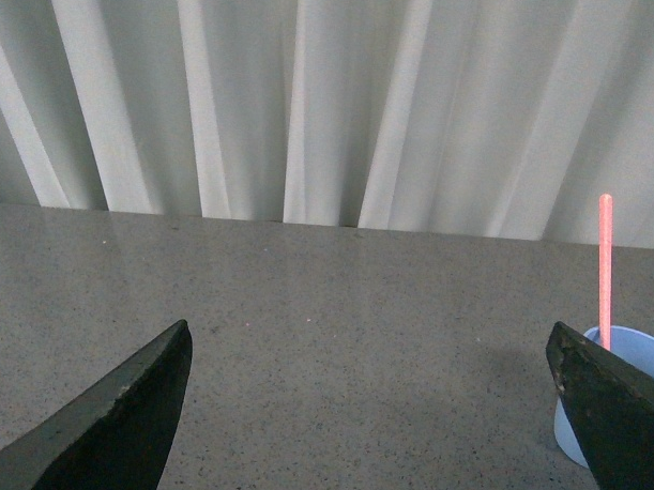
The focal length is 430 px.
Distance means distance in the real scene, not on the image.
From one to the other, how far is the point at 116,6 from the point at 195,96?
140mm

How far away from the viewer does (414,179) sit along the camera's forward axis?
2.054ft

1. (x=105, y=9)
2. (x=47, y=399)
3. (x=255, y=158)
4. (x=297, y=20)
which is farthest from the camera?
(x=255, y=158)

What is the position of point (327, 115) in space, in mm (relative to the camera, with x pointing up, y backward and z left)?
(172, -566, 0)

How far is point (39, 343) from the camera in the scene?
44.7 centimetres

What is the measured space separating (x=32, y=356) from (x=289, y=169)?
381mm

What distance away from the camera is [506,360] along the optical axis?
451mm

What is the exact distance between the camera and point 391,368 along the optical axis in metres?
0.43

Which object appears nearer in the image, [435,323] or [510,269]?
[435,323]

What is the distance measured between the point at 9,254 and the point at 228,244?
0.989ft

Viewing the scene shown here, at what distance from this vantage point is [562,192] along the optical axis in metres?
0.64

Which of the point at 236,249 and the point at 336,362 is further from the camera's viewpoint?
the point at 236,249

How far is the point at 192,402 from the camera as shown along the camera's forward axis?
1.286 ft

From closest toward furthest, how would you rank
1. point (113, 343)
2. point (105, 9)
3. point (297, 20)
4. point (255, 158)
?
point (113, 343), point (297, 20), point (105, 9), point (255, 158)

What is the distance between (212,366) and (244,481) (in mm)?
127

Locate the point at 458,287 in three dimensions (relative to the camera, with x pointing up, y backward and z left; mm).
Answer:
(-55, -556, -171)

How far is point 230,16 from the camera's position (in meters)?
0.52

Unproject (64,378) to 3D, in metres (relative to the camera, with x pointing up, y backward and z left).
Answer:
(-0.129, -0.410, 0.255)

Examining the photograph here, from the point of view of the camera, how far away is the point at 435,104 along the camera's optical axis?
0.56 m

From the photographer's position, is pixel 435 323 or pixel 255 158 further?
pixel 255 158

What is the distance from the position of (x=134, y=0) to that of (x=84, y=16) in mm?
64

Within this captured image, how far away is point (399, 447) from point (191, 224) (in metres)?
0.46

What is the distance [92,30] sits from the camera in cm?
53.1
